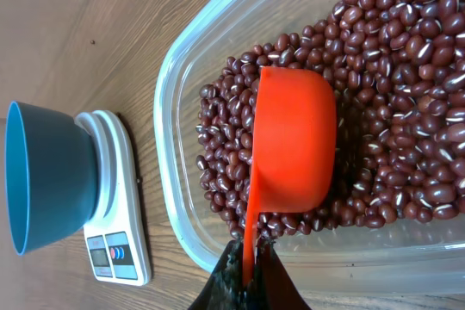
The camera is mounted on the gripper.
**Question:** Wrist camera view: which way, up or down, to aim the gripper at the orange scoop located at (294, 123)?
A: down B: up
**Answer:** B

**Question:** Please estimate how far the orange scoop located at (294, 123) lies ahead of the gripper tips along its pointing axis.
A: 169 mm B: 37 mm C: 79 mm D: 17 mm
**Answer:** D

**Question:** How far does the hand have to reach forward to get level with the white scale located at (114, 232)?
A: 185 mm B: 352 mm
**Answer:** A

